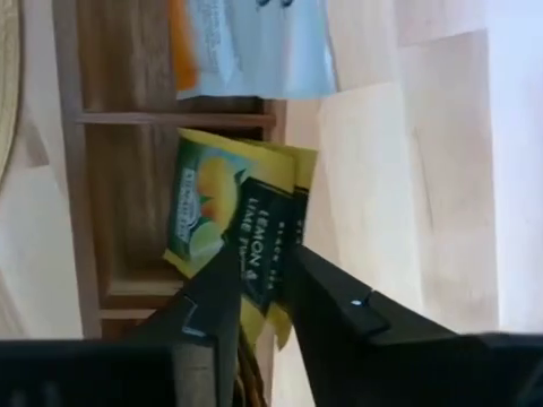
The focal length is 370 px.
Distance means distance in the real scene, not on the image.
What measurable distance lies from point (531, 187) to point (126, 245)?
0.214m

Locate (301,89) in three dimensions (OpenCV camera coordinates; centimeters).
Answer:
(0.8, -3.0, 9.7)

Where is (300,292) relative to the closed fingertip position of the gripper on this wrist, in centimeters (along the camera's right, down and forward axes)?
(0.8, 0.5, -1.3)

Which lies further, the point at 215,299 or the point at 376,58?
the point at 376,58

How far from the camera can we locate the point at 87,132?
4.94 inches

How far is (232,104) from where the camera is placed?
140mm

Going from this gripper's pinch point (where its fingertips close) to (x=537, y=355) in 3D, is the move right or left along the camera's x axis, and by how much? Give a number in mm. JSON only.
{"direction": "right", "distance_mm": 25}

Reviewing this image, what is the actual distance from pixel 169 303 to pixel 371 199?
0.489 ft

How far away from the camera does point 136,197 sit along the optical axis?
175 millimetres

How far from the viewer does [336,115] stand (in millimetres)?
184

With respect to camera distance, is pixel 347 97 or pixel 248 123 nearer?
pixel 248 123

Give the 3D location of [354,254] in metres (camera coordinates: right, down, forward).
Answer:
(0.044, 0.028, 0.205)

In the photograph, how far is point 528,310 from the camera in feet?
0.754

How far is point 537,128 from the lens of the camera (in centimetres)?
20.1

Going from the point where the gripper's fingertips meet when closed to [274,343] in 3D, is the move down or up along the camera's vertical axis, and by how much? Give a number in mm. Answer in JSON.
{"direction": "down", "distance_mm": 29}

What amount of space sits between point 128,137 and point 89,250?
57 millimetres

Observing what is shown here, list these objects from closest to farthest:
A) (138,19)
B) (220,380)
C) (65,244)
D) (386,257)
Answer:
(220,380) < (138,19) < (65,244) < (386,257)

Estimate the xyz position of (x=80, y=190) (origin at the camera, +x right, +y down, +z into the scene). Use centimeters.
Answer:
(-7.0, -0.5, 12.8)

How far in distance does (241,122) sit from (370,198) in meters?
0.094

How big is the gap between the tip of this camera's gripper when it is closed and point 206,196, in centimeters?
4.8

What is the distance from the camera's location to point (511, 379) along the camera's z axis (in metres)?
0.038

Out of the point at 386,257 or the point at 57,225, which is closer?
the point at 57,225

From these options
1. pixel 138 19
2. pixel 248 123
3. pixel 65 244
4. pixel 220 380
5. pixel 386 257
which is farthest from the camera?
pixel 386 257

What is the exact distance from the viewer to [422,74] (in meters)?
0.185

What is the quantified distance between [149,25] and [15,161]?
0.091 metres

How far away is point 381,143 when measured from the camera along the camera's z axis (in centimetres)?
19.1

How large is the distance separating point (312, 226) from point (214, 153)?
7.8 cm
